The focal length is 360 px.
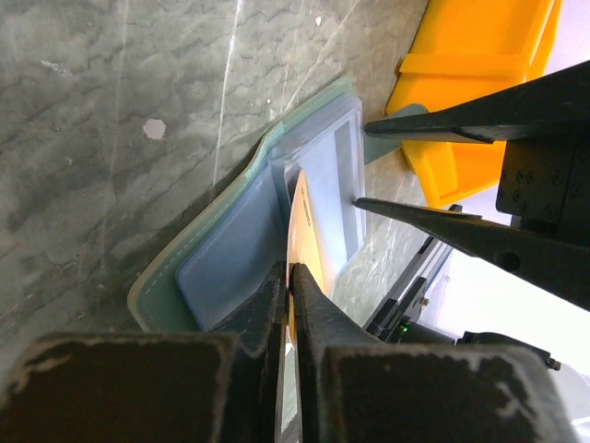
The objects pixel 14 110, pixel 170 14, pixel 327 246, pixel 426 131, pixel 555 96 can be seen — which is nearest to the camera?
pixel 14 110

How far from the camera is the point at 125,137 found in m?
0.105

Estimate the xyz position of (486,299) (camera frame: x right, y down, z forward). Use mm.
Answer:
(349, 137, 651)

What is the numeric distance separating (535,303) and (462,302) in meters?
0.120

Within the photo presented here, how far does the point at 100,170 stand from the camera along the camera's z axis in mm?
102

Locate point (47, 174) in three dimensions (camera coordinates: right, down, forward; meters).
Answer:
(-0.063, -0.012, 0.091)

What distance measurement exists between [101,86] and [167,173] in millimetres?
33

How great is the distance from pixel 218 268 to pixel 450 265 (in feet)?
2.039

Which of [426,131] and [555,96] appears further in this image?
[426,131]

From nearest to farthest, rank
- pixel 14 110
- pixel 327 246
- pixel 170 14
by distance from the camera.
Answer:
pixel 14 110
pixel 170 14
pixel 327 246

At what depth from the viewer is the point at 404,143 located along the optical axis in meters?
0.231

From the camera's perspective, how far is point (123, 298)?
119 millimetres

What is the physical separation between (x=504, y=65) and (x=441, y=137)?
0.076 m

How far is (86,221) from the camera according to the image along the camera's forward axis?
102 millimetres

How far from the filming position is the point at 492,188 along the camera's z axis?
22.26 inches

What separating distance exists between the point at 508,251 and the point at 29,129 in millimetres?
163

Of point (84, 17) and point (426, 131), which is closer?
point (84, 17)

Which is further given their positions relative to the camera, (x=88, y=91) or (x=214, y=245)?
(x=214, y=245)

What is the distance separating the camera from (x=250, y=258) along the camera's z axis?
141mm

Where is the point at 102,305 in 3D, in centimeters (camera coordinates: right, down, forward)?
(-6.1, 2.6, 11.3)

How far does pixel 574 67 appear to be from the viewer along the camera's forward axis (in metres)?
0.125

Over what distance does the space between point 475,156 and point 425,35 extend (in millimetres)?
120

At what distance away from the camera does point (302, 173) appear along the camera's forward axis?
147mm
